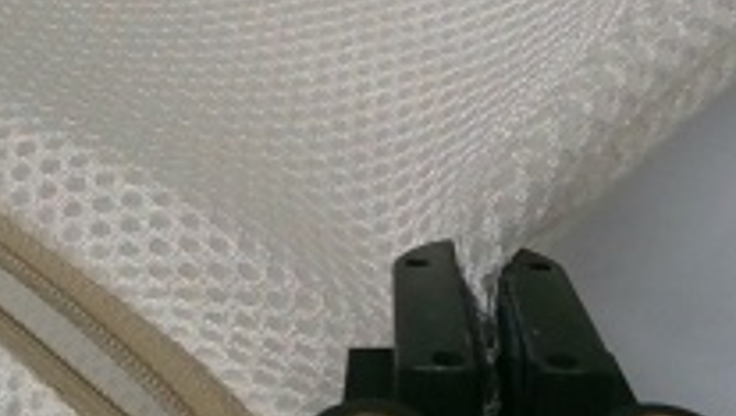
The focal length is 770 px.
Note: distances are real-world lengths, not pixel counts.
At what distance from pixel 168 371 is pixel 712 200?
0.11 meters

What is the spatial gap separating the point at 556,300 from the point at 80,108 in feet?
0.36

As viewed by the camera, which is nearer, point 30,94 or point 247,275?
point 247,275

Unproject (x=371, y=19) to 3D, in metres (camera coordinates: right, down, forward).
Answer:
(0.001, -0.041, 0.176)

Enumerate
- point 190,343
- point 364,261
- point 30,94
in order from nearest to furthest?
point 190,343 < point 364,261 < point 30,94

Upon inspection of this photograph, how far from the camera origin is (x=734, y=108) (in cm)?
15.8

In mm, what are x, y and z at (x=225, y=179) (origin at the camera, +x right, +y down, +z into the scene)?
(-25, -5, 139)

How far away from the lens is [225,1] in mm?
186

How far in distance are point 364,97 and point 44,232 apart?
6.9 cm

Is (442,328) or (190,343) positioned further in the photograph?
(190,343)

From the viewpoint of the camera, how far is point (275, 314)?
0.350 feet

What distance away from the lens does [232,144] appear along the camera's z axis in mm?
154

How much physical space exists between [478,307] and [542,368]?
0.03 metres

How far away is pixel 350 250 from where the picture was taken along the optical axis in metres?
0.13

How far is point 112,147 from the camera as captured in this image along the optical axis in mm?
139

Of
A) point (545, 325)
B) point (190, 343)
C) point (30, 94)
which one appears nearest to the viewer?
point (545, 325)

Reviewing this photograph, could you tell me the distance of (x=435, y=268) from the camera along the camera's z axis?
9.8 centimetres

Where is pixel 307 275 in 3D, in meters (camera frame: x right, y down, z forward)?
(-0.009, 0.010, 0.114)

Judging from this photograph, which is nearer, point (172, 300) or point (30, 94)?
point (172, 300)

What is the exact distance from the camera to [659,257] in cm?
14.2

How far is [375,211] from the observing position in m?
0.14

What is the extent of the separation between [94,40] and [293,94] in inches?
1.95

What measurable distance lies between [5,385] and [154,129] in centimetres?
5.9
